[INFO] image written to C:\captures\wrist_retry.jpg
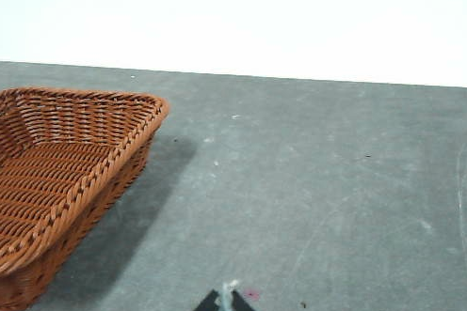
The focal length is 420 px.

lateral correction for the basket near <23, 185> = left
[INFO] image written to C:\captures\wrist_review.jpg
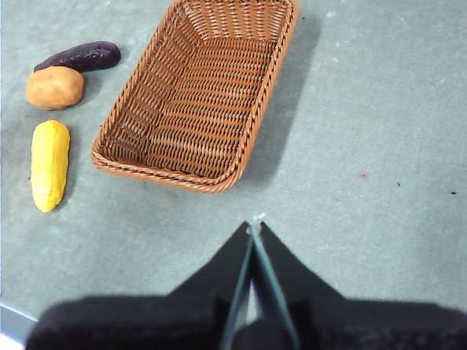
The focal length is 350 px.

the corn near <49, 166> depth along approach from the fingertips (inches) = 12.1
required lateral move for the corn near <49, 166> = left
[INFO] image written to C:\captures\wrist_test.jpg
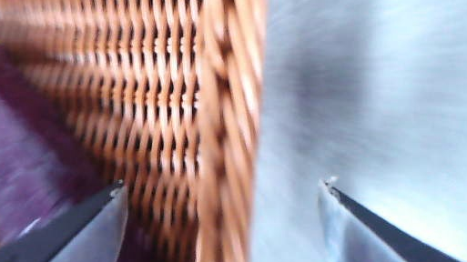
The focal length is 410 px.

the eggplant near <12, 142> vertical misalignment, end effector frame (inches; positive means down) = -0.4
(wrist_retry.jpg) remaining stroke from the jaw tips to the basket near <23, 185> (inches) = 10.6
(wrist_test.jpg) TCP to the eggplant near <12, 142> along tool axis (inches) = 0.6
